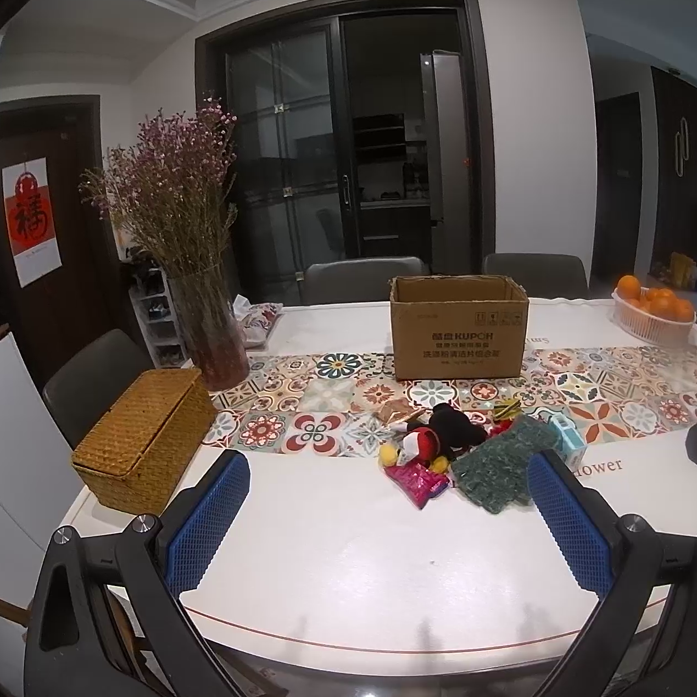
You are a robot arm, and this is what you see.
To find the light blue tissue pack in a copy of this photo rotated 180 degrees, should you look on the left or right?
left
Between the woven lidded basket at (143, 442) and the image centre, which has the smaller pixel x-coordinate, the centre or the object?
the object
